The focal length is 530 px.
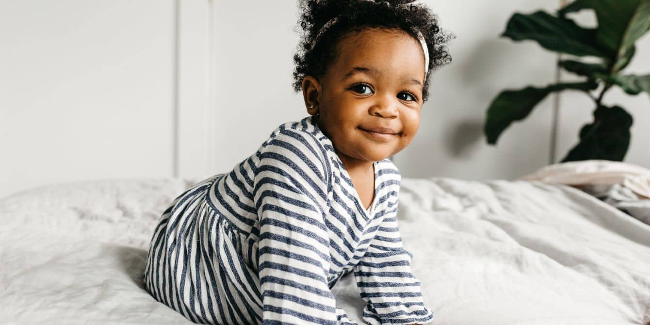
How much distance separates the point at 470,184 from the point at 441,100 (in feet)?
4.08

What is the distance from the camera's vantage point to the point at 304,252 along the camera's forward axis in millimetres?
634

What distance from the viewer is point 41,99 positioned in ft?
7.18

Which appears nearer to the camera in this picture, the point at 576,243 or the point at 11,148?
the point at 576,243

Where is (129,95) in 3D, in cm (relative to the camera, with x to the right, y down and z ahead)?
(-86, -29, 235)

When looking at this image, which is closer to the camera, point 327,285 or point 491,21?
point 327,285

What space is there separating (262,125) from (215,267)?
1886 mm

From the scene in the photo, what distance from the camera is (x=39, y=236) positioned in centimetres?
101

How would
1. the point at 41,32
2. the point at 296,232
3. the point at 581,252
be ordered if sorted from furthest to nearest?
1. the point at 41,32
2. the point at 581,252
3. the point at 296,232

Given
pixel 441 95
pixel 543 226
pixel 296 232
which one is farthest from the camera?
pixel 441 95

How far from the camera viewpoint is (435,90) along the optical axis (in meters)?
2.77

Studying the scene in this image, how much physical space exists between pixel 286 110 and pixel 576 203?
58.9 inches

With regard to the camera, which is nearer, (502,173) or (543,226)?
(543,226)

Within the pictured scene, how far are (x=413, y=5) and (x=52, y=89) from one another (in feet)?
6.31

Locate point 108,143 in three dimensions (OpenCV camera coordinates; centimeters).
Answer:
(-95, -8, 234)

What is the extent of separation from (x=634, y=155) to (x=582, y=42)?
71cm

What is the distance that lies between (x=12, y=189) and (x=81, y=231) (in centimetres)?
132

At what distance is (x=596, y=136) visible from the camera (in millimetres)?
2324

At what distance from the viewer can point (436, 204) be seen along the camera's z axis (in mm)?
1412

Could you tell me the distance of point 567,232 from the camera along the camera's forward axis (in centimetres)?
121

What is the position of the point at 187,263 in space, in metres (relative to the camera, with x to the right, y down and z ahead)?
(-0.20, 0.15, 0.77)

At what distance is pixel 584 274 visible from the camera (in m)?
0.96

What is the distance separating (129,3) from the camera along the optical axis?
7.59 ft
